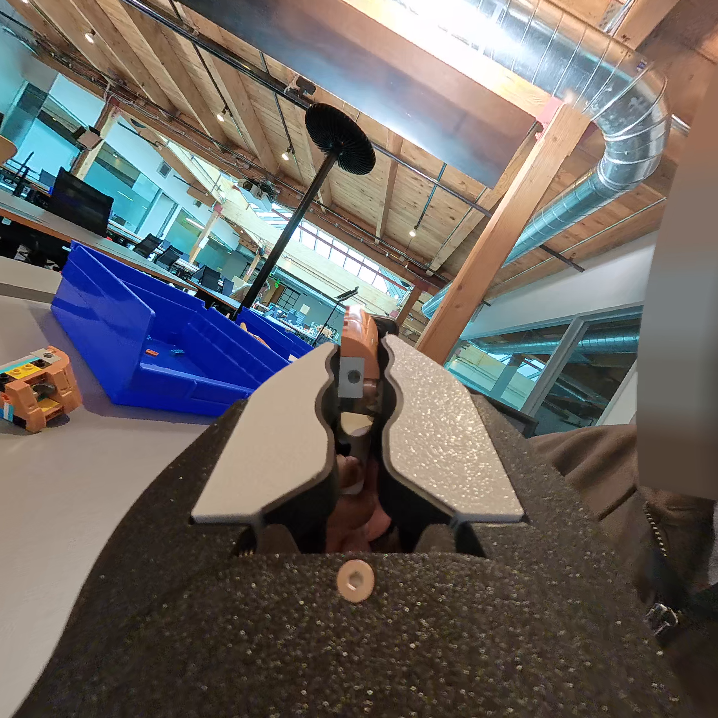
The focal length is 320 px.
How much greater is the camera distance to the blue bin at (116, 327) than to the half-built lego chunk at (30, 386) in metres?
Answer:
0.11 m
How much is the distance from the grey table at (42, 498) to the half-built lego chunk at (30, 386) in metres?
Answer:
0.09 m
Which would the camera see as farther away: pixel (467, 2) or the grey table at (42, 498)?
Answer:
Pixel (467, 2)
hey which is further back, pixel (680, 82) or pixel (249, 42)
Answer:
Pixel (249, 42)
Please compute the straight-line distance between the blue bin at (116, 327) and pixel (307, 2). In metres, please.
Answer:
2.89 m
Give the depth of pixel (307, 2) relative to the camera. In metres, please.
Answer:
2.12 m
